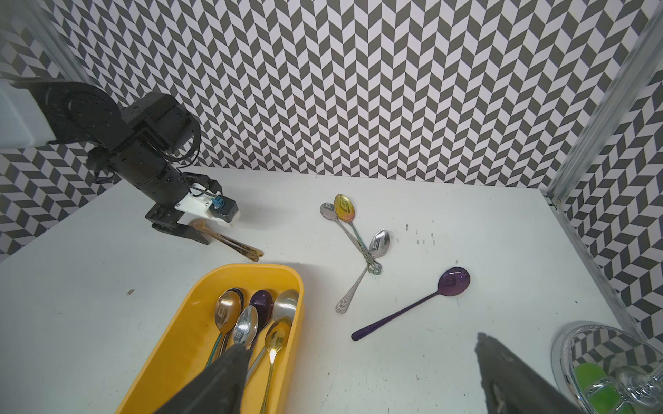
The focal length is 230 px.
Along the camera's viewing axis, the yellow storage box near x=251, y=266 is 353 millimetres out.
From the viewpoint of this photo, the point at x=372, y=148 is 557 millimetres away.
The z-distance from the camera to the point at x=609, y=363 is 294 millimetres.
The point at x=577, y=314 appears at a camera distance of 357 millimetres.
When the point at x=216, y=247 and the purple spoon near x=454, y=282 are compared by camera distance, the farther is the point at x=216, y=247.
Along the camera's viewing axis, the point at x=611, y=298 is 381 millimetres out.
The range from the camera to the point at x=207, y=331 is 343 millimetres.
